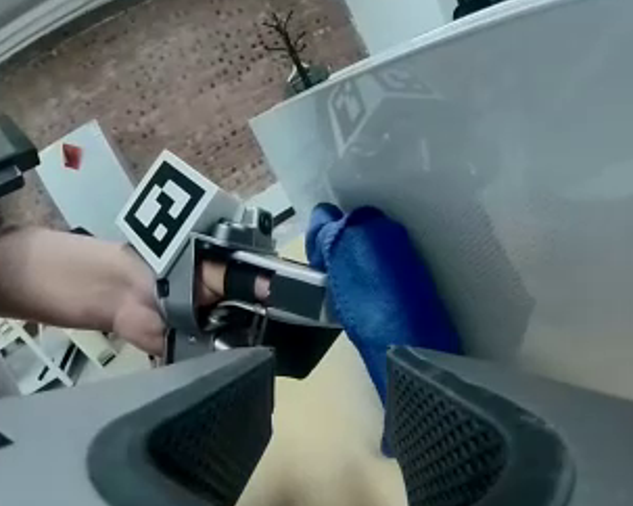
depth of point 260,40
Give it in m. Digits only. 2.453
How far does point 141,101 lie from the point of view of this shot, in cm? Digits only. 228.9
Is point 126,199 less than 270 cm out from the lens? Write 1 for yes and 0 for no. 1
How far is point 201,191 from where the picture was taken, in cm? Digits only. 19.3
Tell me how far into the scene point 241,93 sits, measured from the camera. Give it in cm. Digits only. 257.1
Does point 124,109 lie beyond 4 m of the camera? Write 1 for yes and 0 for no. 0
